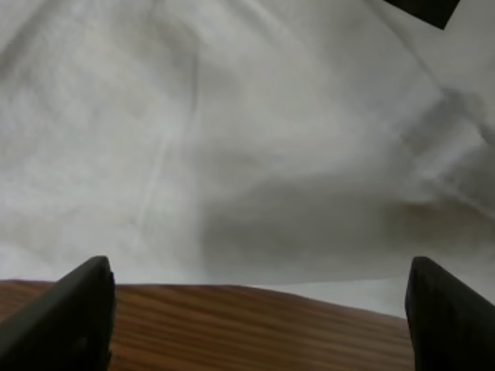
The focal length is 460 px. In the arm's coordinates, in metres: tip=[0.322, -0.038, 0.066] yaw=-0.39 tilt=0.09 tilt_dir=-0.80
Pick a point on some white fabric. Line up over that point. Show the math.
White fabric: pixel (114, 88)
Going straight down, the gripper lands at: (244, 108)
Offset right in the image ≈ -0.045 m
Offset up in the image ≈ 0.009 m
Image right, in the arm's axes = (cos(yaw), sin(yaw)) = (cos(-0.39), sin(-0.39)) = (0.925, -0.380)
Image up, in the arm's axes = (-sin(yaw), cos(yaw)) = (0.380, 0.925)
Move = offset right × image right + offset up × image up = -0.045 × (0.925, -0.380) + 0.009 × (0.380, 0.925) = (-0.038, 0.025) m
Target = tip + move = (0.322, -0.038) + (-0.038, 0.025) = (0.284, -0.013) m
Length of the move = √((-0.038)² + 0.025²) = 0.045 m
Lined up before the move (within 0.02 m)? 0.045 ≥ 0.02, so no
